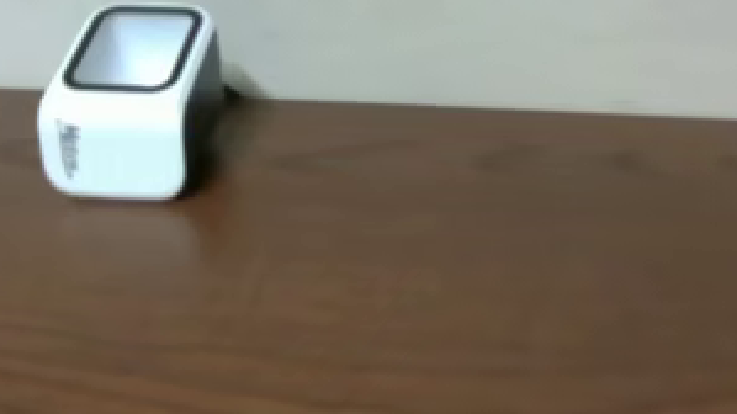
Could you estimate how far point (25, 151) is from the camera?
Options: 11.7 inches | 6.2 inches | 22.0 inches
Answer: 22.0 inches
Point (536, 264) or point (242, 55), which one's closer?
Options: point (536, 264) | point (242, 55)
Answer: point (536, 264)
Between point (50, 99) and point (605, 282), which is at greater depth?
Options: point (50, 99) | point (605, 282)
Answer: point (50, 99)
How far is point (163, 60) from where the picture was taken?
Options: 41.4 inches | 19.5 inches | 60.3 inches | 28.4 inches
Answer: 19.5 inches
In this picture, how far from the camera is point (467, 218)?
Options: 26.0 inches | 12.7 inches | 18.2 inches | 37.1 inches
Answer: 18.2 inches
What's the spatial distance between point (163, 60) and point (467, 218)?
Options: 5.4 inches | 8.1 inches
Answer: 8.1 inches
